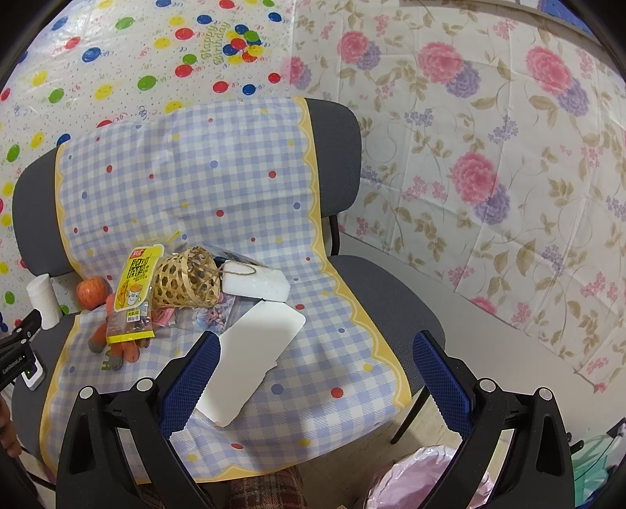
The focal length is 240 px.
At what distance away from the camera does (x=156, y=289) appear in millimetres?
296

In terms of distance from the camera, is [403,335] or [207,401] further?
[403,335]

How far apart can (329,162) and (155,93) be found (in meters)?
0.51

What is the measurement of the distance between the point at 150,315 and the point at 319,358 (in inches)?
9.36

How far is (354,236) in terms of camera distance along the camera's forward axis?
726 mm

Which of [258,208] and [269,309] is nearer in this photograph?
[269,309]

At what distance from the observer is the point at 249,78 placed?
0.55m

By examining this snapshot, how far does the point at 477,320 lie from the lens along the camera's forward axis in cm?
50.1

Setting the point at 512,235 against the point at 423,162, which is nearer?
the point at 512,235

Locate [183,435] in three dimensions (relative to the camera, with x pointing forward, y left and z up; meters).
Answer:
(0.193, 0.151, -0.191)

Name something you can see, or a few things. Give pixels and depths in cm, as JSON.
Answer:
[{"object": "white foam sheet", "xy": [250, 360], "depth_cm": 29.6}]

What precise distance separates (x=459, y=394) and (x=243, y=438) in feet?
0.83

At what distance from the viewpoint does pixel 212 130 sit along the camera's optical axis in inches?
15.04

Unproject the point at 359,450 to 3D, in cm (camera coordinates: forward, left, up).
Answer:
(55.0, -12.8, -54.0)

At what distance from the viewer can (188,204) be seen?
0.41 m

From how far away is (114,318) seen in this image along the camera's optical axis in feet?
0.85

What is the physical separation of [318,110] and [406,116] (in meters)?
0.21

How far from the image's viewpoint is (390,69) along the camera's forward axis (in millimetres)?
417
